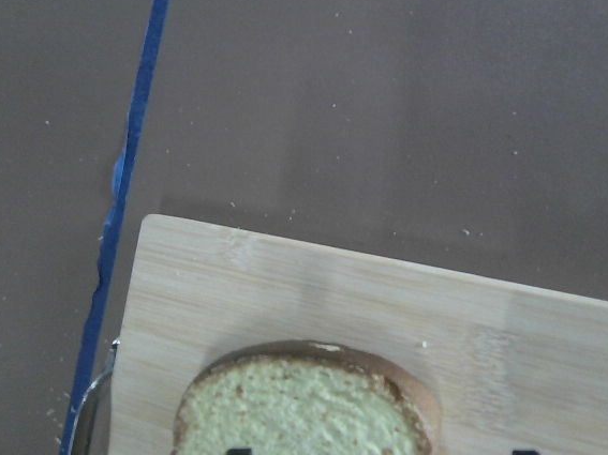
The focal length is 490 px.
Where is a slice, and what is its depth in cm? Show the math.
Pixel: (287, 396)
Edges: (183, 398), (433, 398)
Size in the image = 433 − 183 = 250 px
Actual size ≈ 9.8 cm
Distance = focal length × actual size / size in the image = 490 × 9.8 / 250 = 19.2 cm
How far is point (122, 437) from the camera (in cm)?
22.8
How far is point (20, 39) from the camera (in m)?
0.289
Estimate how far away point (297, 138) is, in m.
0.234
